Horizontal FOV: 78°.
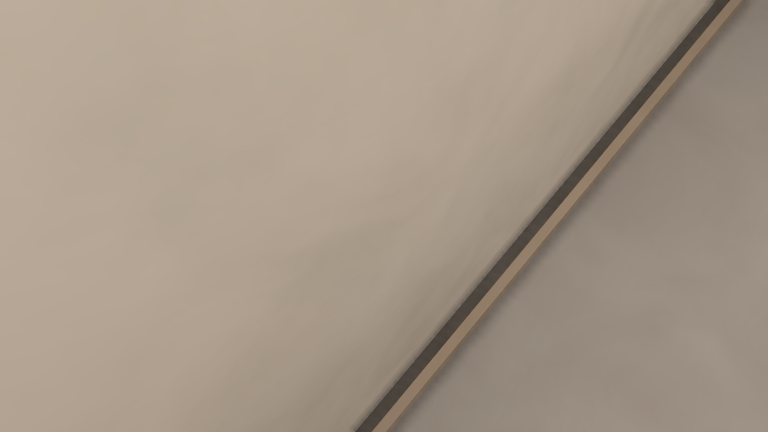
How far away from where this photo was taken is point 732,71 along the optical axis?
1.630m

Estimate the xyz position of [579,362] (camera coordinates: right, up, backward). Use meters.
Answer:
(0.567, -0.425, -1.382)

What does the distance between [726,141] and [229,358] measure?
1.668 m

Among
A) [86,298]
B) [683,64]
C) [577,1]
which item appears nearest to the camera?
[86,298]

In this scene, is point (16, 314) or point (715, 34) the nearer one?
point (16, 314)

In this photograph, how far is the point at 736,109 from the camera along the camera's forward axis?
5.172 ft

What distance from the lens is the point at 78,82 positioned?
0.262 m

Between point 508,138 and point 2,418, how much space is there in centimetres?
79.2

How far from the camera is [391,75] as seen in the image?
1.578 ft

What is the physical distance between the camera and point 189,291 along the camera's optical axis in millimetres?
442

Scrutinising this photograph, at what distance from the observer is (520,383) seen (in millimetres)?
1393

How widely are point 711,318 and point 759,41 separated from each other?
3.326 ft

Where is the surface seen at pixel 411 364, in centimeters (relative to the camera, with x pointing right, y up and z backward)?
(8.5, -45.9, -147.4)

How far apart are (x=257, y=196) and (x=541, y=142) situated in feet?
2.650

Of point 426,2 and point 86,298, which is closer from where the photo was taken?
point 86,298

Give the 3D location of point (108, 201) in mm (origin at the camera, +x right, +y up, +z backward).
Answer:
(-185, 10, -320)

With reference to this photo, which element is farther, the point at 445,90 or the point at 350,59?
the point at 445,90

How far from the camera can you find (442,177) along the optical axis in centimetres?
74.9

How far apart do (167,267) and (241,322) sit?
167mm

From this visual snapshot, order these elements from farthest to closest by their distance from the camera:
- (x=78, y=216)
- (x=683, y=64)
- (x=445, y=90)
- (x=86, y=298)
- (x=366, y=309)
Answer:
(x=683, y=64), (x=366, y=309), (x=445, y=90), (x=86, y=298), (x=78, y=216)

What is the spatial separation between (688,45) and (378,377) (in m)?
1.576

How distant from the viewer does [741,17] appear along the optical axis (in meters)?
1.702

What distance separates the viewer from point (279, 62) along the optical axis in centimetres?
36.1
